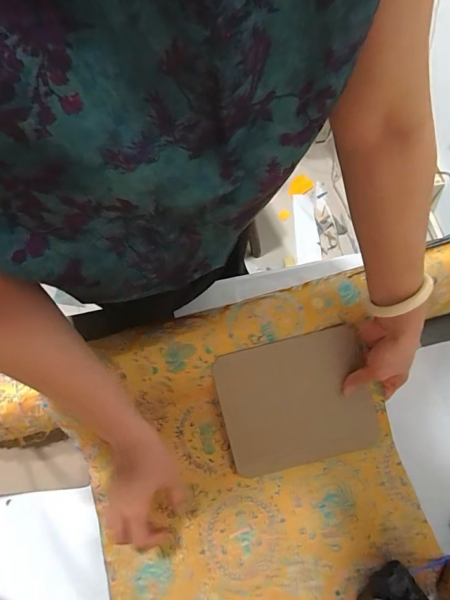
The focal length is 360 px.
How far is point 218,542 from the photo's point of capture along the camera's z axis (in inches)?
18.78

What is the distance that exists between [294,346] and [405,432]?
0.203 m

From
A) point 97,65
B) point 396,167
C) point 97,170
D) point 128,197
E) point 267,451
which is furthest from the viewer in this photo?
point 267,451

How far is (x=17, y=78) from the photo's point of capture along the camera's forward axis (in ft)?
0.522

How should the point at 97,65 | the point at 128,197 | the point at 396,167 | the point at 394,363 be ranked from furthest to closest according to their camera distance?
the point at 394,363 → the point at 396,167 → the point at 128,197 → the point at 97,65

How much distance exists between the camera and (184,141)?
0.221m

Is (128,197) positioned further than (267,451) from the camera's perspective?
No

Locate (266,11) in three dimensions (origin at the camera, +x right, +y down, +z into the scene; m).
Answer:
(0.022, -0.149, 0.184)

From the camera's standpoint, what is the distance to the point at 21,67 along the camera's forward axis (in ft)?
0.519

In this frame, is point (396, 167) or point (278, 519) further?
point (278, 519)

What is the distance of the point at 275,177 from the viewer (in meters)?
0.282

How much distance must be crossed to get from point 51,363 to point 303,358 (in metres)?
0.309

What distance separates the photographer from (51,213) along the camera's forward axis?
0.225m

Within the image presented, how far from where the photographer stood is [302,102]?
0.767 ft

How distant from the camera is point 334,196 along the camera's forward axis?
145.4cm

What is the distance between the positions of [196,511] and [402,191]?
1.518 ft

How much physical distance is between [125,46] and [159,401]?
40.6 centimetres

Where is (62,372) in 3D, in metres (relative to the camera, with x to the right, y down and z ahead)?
(-0.159, 0.071, 0.366)

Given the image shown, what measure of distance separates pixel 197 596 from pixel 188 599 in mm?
11

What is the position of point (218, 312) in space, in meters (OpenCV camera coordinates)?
(-0.008, 0.017, 0.503)

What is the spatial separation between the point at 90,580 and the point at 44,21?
0.566 m

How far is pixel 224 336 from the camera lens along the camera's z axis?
49.0 cm

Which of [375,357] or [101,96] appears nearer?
[101,96]
